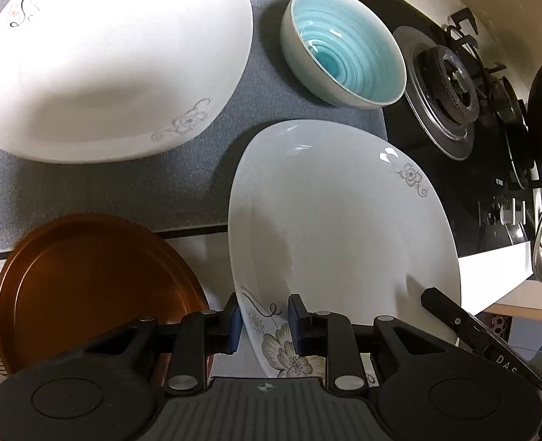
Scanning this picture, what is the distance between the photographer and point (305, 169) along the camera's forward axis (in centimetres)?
18.6

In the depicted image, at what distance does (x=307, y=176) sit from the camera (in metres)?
0.185

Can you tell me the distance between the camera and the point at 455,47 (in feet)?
1.160

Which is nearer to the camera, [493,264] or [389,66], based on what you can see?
[389,66]

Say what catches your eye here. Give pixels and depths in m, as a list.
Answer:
- blue bowl (343, 49): 0.230 m
- bench (194, 245): 0.178 m
- grey mat (99, 184): 0.151 m
- white flowered plate (338, 238): 0.191 m
- brown plate (92, 286): 0.142 m
- large white plate (110, 67): 0.147 m

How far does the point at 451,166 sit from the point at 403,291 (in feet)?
0.705

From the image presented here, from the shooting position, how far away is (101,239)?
0.146 metres

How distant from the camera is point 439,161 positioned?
0.993 feet

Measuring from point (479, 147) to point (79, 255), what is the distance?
0.535 m

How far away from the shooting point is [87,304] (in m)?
0.140

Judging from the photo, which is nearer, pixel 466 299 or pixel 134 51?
pixel 134 51

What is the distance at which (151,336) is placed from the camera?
81 mm

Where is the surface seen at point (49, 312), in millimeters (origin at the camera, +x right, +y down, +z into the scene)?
(-135, 54, 127)

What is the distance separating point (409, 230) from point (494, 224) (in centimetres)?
31.9

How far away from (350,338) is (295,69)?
189mm

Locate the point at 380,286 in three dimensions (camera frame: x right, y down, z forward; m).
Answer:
(0.084, 0.050, 0.202)

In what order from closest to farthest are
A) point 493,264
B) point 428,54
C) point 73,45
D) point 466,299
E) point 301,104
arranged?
1. point 73,45
2. point 301,104
3. point 428,54
4. point 466,299
5. point 493,264

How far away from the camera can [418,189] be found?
0.710 ft
